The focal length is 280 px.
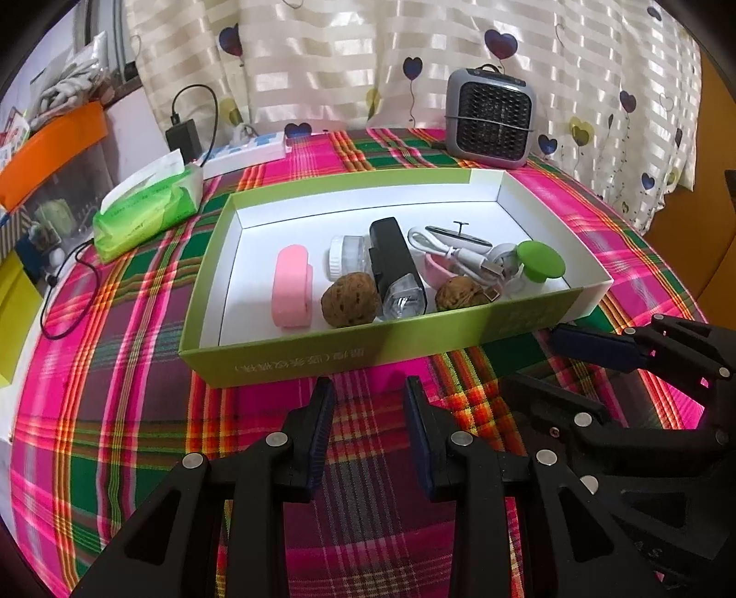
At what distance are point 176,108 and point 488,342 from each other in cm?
53.8

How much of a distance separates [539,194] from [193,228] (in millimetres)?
383

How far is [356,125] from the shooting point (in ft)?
1.382

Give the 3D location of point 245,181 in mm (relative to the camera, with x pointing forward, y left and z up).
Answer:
(293, 148, 158)

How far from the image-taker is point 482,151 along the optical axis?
0.301m

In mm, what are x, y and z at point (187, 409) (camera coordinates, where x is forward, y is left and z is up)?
(120, 95, -51)

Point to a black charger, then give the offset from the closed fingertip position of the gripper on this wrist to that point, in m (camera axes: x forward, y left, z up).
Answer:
[183,136], offset (0.150, 0.263, 0.285)

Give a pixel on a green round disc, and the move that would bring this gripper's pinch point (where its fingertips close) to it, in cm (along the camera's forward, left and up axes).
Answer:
[541, 260], offset (1.2, -10.2, 6.5)

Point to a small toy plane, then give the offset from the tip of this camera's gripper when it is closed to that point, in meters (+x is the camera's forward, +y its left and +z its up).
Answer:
(460, 235), offset (0.040, -0.060, 0.084)

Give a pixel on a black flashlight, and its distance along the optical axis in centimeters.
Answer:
(396, 272), 14.0 centimeters

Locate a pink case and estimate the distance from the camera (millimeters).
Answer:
(291,285), 141 millimeters

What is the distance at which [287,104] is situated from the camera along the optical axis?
0.357 metres

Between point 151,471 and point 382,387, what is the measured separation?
0.431 feet

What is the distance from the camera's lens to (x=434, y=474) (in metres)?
0.068

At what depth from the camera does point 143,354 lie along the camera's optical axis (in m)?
0.141

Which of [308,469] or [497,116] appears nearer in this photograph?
[308,469]

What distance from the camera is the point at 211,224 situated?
0.232 metres

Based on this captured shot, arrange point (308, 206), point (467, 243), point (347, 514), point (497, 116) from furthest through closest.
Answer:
point (497, 116) > point (308, 206) > point (467, 243) > point (347, 514)

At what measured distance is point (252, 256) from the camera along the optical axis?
7.60 inches

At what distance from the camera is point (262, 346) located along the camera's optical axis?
0.106m

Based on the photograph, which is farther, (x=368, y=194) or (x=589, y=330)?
(x=368, y=194)

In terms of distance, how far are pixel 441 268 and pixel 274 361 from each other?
101 mm

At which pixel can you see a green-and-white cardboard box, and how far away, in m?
(295, 354), 0.115 m
